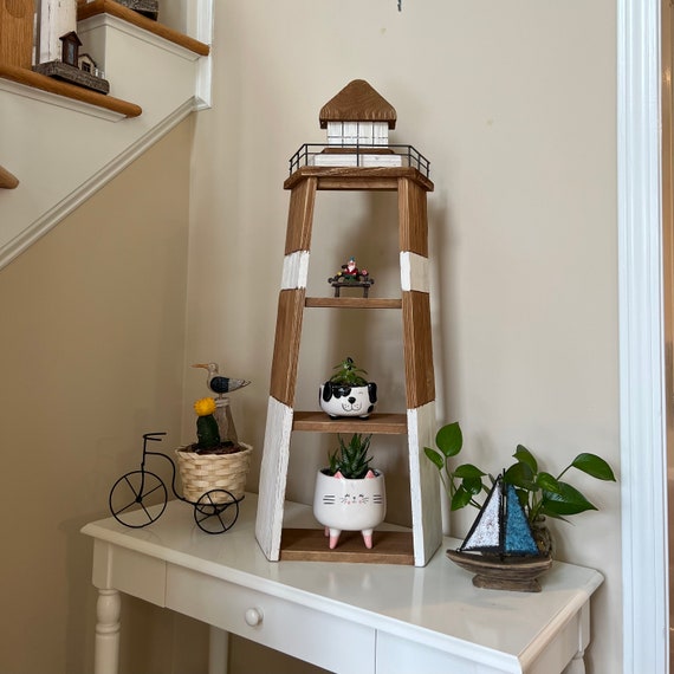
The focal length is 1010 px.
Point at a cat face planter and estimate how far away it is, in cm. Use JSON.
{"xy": [350, 505], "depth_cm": 149.0}
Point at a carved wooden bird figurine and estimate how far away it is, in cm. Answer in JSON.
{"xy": [220, 380], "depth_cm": 170.7}
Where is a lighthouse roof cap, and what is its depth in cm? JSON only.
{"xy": [357, 105], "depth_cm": 155.0}
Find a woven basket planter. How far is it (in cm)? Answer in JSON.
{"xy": [213, 472], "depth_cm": 162.0}
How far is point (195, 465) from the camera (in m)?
1.618
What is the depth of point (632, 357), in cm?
148.8
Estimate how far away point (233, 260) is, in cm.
190.7
